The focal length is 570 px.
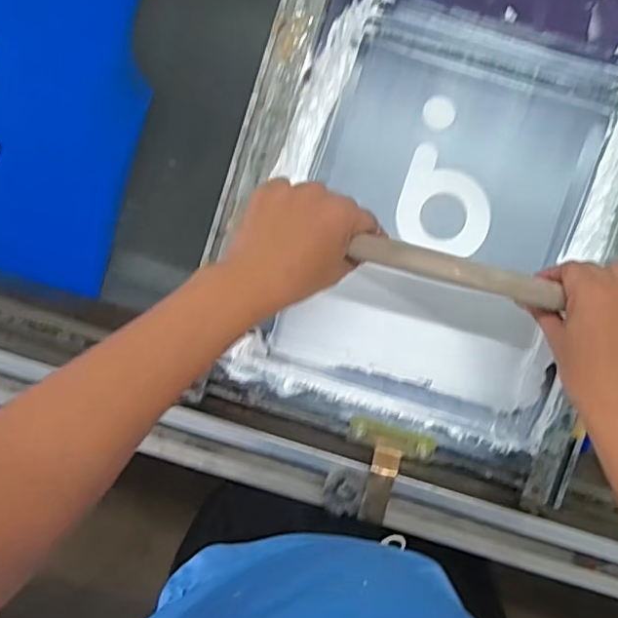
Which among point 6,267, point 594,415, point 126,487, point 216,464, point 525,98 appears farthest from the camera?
point 126,487

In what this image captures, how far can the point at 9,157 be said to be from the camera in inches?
24.11

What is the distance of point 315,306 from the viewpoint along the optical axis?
56.6 cm

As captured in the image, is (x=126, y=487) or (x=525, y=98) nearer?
(x=525, y=98)

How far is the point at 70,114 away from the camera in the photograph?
2.017ft

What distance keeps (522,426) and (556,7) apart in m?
0.407

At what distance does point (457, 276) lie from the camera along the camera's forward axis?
42.7cm

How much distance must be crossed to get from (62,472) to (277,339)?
10.70 inches

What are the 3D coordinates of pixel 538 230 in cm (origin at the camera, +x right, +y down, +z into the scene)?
(22.5, -7.7, 52.1)

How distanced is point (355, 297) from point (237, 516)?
22.6 cm

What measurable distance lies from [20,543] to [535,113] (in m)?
0.511

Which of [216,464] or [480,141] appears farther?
[216,464]

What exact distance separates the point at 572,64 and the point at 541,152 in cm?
8.7

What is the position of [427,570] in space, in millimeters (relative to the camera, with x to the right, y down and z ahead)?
(103, 220, 475)

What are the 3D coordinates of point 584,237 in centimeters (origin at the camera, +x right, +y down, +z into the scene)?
(26.5, -6.9, 50.6)

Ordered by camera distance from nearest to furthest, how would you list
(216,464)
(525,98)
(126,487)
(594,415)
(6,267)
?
(594,415)
(525,98)
(216,464)
(6,267)
(126,487)

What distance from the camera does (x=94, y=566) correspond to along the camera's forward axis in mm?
1404

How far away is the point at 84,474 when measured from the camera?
33.7cm

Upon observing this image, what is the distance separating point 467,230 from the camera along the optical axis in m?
0.535

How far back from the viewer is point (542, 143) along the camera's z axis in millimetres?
514

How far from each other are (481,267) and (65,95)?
0.456m

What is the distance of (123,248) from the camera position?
1.929 feet

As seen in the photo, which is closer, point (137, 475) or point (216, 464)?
point (216, 464)
